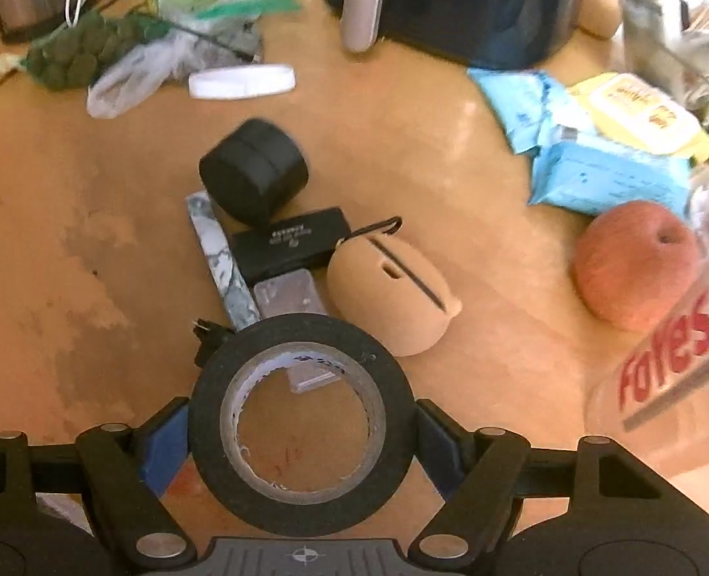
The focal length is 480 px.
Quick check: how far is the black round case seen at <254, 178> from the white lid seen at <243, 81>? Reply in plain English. roughly 0.168 m
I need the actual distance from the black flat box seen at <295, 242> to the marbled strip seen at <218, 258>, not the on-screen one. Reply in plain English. Roughly 0.046 m in a straight line.
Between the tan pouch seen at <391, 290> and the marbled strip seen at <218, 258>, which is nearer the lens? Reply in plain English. The tan pouch sits closer.
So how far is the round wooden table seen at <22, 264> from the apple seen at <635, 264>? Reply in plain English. roughly 0.392 m
